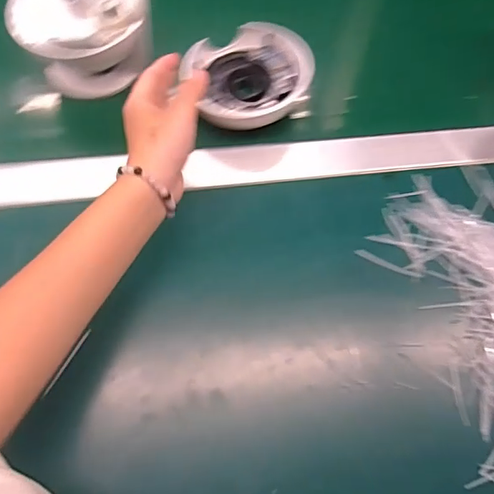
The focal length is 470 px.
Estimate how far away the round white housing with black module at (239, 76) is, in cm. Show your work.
Edges: (179, 75), (314, 75)
True span ≈ 13.3 cm
Span in the image = 314 − 179 = 135 px
Distance = focal length × true span ÷ span in the image = 470 × 13.3 ÷ 135 = 46.3 cm
